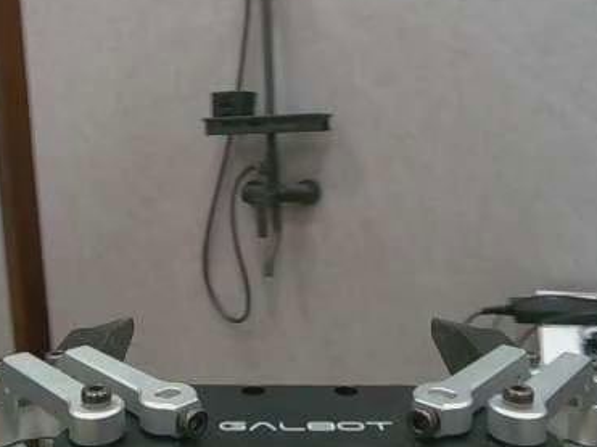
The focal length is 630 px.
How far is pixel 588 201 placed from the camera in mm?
1343

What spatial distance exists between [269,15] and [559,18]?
61.9cm

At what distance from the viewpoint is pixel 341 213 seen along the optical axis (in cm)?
152.0

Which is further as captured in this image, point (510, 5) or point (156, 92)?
point (156, 92)

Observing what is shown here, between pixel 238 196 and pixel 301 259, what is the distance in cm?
22.3

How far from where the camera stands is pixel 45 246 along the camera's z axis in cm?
182.5

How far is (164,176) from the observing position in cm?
166.1

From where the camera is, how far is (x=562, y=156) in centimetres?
134.4

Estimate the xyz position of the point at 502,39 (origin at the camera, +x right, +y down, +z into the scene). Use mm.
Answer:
(432, -391, 1340)

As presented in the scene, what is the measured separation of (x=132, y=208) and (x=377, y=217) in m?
0.677

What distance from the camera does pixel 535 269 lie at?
4.598 ft

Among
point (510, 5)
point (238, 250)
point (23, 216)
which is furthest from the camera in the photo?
point (238, 250)

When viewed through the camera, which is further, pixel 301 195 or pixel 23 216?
pixel 301 195

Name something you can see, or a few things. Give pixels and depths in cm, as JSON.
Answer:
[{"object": "wall shower", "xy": [266, 37], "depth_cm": 144.3}]

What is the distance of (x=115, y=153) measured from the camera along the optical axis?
1.703m

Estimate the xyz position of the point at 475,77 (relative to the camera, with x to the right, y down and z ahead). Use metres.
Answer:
(0.382, -0.316, 1.371)

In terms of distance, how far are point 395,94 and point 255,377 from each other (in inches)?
31.81

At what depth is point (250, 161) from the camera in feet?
5.125
